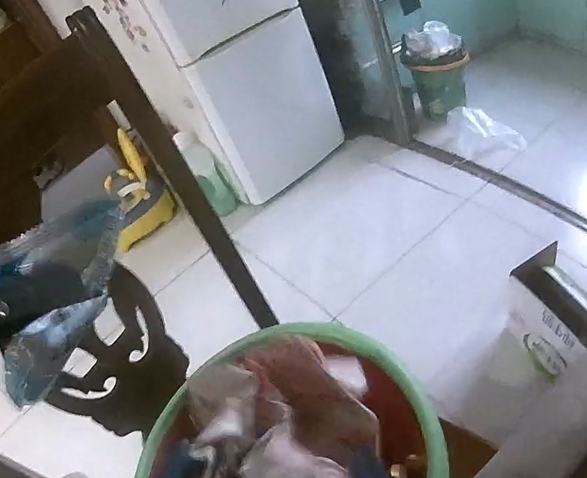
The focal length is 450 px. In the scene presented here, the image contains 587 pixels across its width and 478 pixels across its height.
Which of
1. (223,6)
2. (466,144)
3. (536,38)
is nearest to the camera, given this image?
(223,6)

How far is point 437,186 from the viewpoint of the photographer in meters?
1.461

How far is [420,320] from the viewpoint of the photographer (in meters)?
1.115

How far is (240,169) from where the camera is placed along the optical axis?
5.084ft

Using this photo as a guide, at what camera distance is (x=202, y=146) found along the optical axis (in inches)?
62.34

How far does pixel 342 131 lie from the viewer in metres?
1.759

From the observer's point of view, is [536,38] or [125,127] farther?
[536,38]

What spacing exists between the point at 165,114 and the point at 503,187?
1.239 m

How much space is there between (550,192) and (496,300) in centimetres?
50.2

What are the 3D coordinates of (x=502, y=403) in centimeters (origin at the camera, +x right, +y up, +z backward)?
(48.3, -34.8, -88.6)

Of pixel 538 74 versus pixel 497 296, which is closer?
pixel 497 296

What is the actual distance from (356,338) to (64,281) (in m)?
0.235

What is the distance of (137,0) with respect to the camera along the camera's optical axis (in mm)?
1145

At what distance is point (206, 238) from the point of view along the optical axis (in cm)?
47.0

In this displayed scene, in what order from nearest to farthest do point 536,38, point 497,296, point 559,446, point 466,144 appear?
1. point 559,446
2. point 497,296
3. point 466,144
4. point 536,38

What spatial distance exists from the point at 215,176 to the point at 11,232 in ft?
4.187

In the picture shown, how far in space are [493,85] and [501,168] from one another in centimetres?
67.4

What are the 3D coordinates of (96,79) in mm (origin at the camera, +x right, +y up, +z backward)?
(-177, 158, -372)

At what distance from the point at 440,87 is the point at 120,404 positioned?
1.624 m

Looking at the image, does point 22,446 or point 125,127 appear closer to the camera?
point 22,446

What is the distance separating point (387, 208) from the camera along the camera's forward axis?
1.456m

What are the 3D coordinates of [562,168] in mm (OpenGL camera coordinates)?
(938, 303, -1365)

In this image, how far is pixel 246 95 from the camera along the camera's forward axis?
143.3 cm
